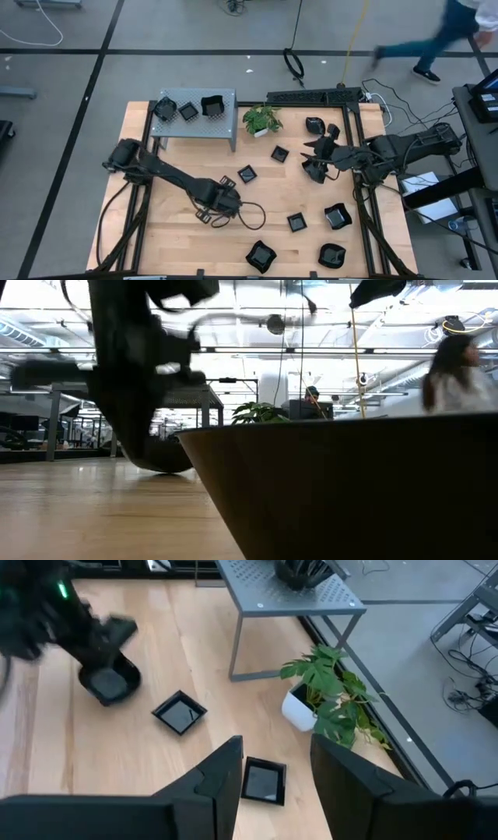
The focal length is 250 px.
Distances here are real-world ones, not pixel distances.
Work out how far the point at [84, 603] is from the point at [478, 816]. 41.0 cm
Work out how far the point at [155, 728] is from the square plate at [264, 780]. 18.3 cm
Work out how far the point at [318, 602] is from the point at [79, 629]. 34.9 cm
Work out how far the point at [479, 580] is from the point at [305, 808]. 462.3 cm
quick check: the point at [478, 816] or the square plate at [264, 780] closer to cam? The point at [478, 816]
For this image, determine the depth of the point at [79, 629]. 31.5 cm
